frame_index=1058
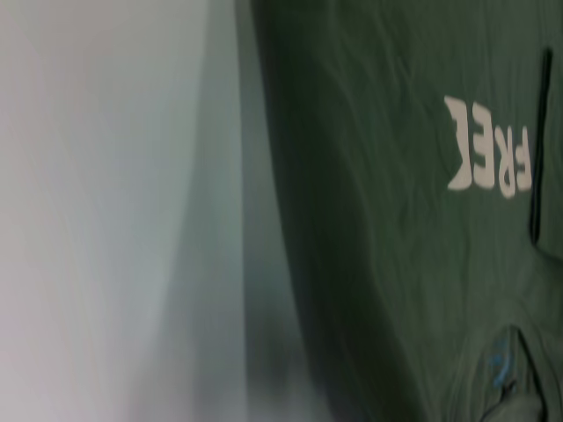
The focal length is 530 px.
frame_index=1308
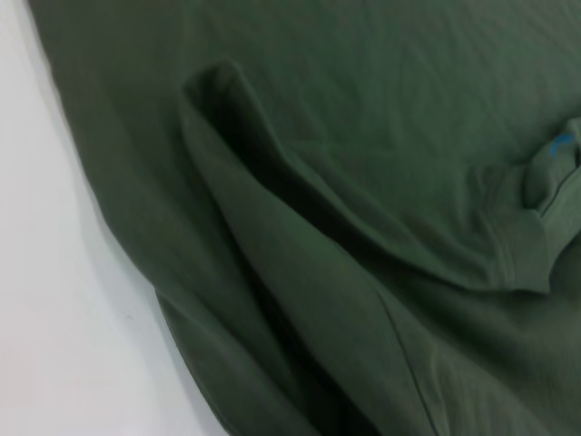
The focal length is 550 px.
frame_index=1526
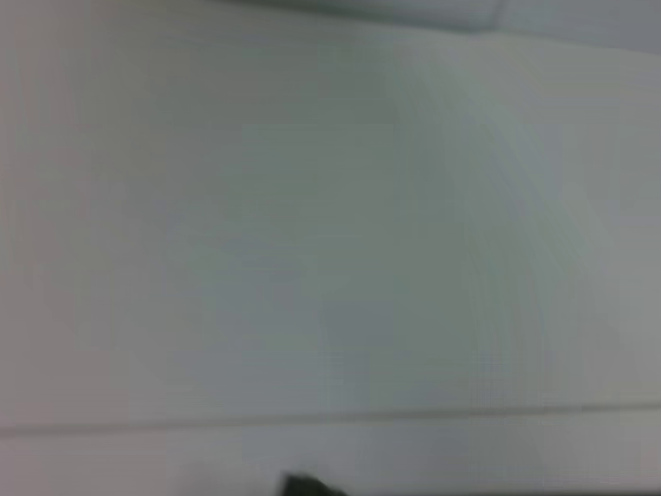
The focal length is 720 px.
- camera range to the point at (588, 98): 76.2 centimetres
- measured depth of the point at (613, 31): 84.4 centimetres
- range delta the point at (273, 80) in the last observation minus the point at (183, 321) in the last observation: 23.8 centimetres
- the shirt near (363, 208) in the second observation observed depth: 26.1 centimetres
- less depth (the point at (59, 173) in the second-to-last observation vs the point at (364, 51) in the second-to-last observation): The point at (59, 173) in the second-to-last observation
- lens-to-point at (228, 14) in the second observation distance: 29.0 centimetres
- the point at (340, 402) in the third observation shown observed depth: 36.7 centimetres
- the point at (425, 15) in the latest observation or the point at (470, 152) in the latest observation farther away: The point at (425, 15) in the latest observation
